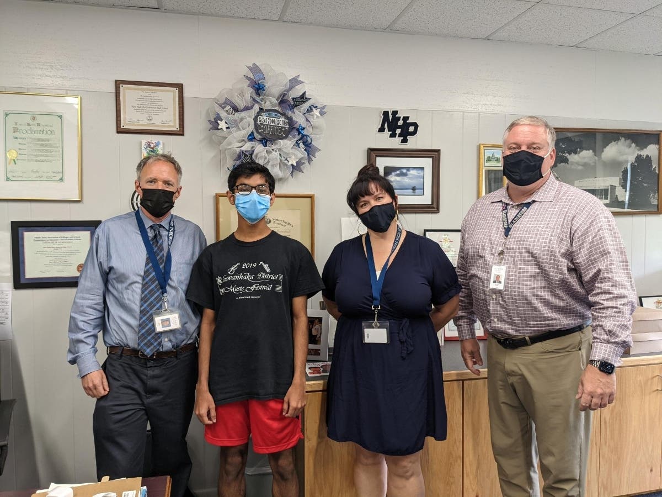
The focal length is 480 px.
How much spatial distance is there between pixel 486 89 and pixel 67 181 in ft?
7.49

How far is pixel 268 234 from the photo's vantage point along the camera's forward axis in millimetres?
1830

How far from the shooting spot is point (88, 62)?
2.29 metres

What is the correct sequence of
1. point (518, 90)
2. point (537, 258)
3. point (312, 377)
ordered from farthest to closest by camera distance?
point (518, 90), point (312, 377), point (537, 258)

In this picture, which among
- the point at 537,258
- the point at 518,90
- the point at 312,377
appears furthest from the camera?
the point at 518,90

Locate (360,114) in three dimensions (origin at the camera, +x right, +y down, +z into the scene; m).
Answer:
(0.16, -0.73, 2.60)

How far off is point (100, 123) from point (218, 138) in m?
0.56

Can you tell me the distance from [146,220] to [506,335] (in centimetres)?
143

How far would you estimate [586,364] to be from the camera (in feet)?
5.59

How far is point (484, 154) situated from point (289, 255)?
1513 mm

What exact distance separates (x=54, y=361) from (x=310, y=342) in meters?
1.24

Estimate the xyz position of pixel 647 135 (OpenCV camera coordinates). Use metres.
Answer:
(1.96, -0.70, 2.98)

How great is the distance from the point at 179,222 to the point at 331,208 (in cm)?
90

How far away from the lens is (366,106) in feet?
8.56

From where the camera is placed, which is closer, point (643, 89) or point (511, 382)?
point (511, 382)

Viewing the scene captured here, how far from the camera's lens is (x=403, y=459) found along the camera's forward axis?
5.79 ft

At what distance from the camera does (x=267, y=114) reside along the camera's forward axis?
94.0 inches

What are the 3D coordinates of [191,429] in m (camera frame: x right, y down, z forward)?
(-0.71, 0.93, 2.46)

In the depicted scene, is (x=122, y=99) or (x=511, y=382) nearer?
(x=511, y=382)

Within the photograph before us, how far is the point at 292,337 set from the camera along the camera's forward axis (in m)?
1.81

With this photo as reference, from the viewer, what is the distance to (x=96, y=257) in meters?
1.80

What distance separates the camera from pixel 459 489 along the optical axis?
220 cm

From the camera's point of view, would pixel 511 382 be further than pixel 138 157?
No
